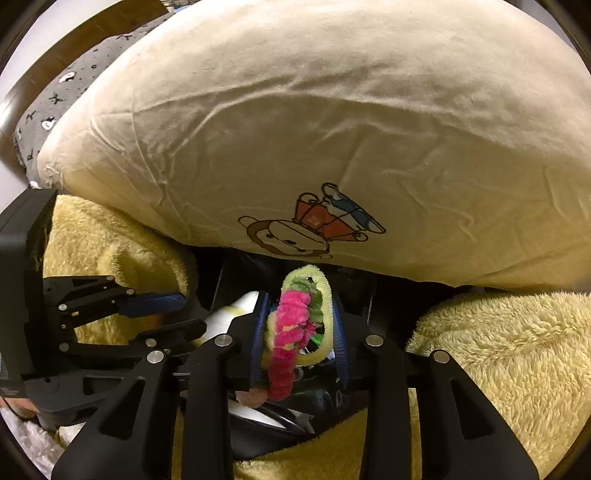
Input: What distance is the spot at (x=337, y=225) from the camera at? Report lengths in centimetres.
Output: It's roughly 14.7 cm from the lens.
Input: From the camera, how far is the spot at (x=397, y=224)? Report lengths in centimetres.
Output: Roughly 12.6 cm from the viewpoint.
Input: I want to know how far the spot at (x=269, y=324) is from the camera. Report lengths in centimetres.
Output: Its depth is about 9.8 cm.
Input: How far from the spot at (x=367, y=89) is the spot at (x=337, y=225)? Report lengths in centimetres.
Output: 9.3 cm
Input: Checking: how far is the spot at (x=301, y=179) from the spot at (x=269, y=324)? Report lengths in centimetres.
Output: approx 7.4 cm
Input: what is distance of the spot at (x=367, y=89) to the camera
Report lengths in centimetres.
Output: Looks like 6.4 cm.
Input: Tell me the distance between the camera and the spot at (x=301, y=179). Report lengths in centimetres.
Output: It's roughly 11.6 cm from the lens.
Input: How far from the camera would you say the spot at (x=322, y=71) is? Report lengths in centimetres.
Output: 6.4 cm from the camera.
